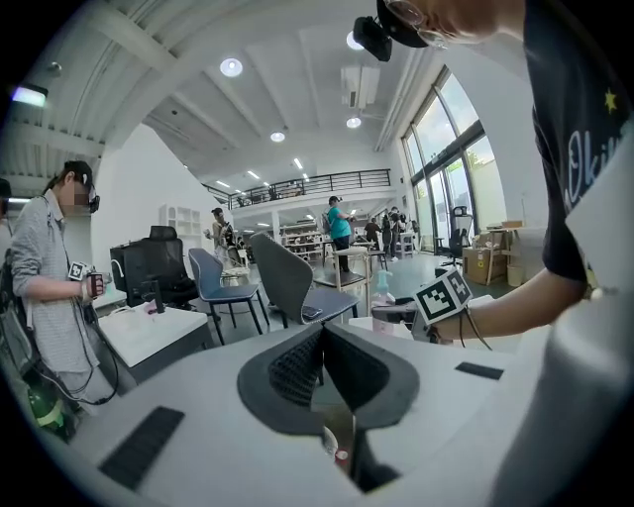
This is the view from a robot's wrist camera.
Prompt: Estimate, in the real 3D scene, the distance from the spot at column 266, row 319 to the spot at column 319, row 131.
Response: 22.0 ft.

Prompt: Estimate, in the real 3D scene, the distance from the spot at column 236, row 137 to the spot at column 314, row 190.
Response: 13.1 ft.

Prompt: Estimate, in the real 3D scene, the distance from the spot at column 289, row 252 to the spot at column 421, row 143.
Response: 17.6 ft.

